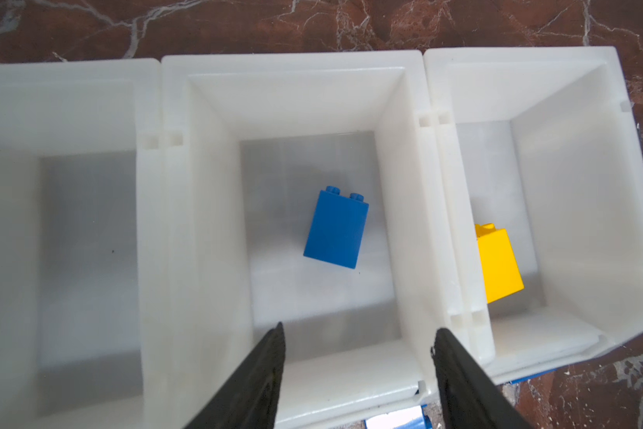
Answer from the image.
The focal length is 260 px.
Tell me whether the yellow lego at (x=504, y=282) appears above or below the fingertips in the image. above
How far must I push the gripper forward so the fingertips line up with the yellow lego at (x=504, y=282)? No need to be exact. about 7 cm
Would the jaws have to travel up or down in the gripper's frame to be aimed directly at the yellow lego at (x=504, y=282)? down
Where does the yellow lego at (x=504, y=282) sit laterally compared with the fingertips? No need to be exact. 10 cm right
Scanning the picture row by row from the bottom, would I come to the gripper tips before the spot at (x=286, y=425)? no
